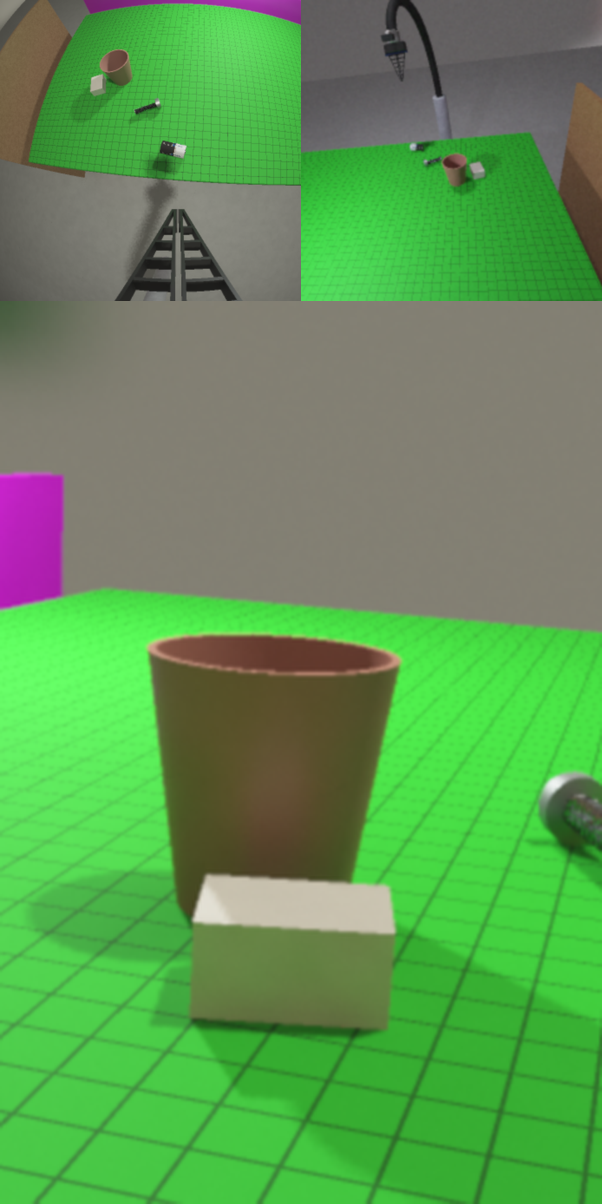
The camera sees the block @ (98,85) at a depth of 526mm.
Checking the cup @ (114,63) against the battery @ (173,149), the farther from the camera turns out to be the cup.
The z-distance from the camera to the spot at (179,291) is 944mm.
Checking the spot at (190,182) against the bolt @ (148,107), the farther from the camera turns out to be the spot at (190,182).
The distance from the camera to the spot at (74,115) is 552mm.
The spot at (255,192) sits 1004mm from the camera.
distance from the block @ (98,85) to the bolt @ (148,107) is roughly 188mm
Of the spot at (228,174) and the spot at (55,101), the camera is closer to the spot at (228,174).
